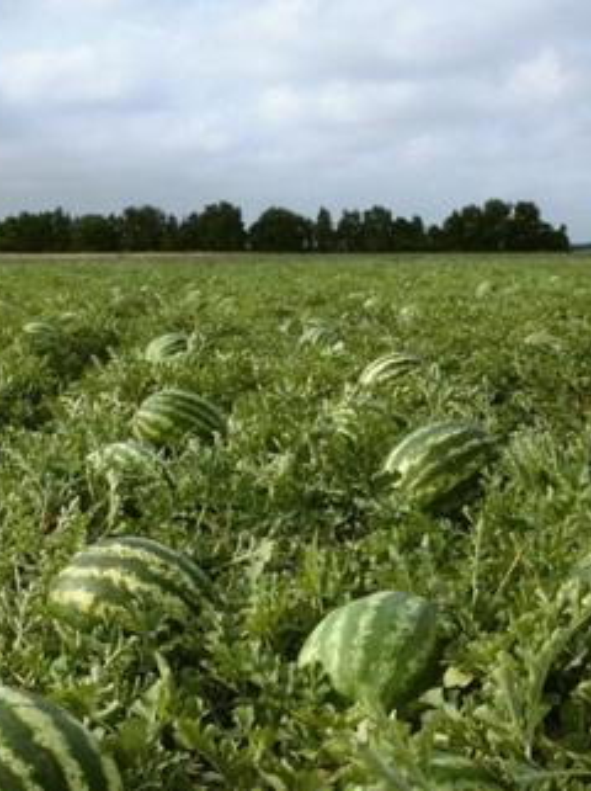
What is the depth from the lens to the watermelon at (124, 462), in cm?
446.3
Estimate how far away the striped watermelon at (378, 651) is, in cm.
271.6
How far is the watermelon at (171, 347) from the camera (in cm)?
835.9
